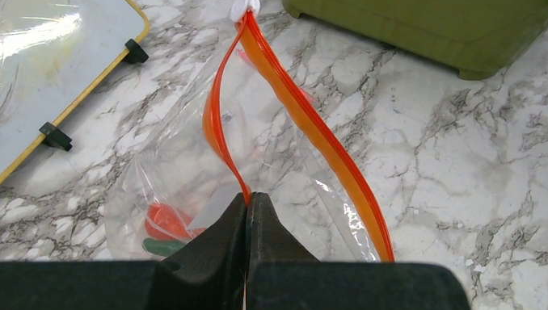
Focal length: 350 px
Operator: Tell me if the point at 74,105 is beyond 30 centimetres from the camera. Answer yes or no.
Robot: yes
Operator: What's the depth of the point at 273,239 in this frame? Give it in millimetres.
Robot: Depth: 93 millimetres.
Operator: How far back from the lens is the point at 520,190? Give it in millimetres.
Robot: Around 385 millimetres.
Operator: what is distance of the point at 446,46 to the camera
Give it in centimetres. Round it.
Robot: Around 43 centimetres.
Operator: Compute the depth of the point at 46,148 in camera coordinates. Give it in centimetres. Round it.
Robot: The depth is 40 centimetres.
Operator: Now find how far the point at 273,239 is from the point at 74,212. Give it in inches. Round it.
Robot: approx 13 inches
